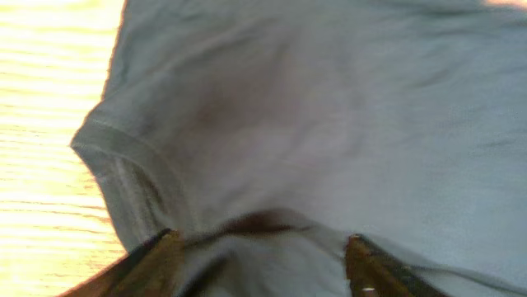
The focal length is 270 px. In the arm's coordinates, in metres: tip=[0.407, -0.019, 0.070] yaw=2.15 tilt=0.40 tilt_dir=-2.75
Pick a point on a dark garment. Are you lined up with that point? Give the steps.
Dark garment: pixel (332, 110)
Spot straight below the gripper: (253, 195)
Gap right in the picture ~ 0.048 m
Gap up in the picture ~ 0.053 m
Picture right, in the arm's axes = (cos(yaw), sin(yaw)) = (cos(2.15), sin(2.15)) = (-0.547, 0.837)
Picture up, in the arm's axes = (-sin(yaw), cos(yaw)) = (-0.837, -0.547)
Move = gap right * picture right + gap up * picture up = 0.048 * (-0.547, 0.837) + 0.053 * (-0.837, -0.547) = (-0.071, 0.011) m
New position = tip + move = (0.407, -0.019) + (-0.071, 0.011) = (0.336, -0.008) m
Distance to move = sqrt((-0.071)**2 + 0.011**2) = 0.072 m
Lined up (within 0.02 m)? 0.072 >= 0.02, so no
